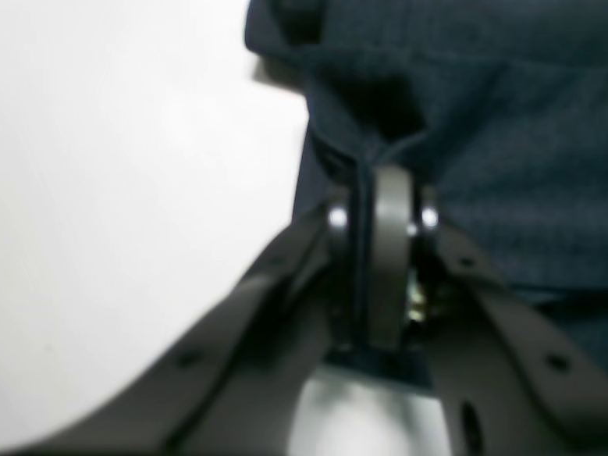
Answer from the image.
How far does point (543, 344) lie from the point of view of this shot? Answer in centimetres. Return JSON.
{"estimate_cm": 6.0}

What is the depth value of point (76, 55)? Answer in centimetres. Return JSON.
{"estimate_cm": 15.8}

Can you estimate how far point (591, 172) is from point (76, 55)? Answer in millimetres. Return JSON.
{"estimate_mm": 170}

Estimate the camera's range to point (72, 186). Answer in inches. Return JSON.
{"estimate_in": 6.1}

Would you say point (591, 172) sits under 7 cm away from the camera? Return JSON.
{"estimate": false}

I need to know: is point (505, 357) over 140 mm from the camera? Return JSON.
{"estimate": false}

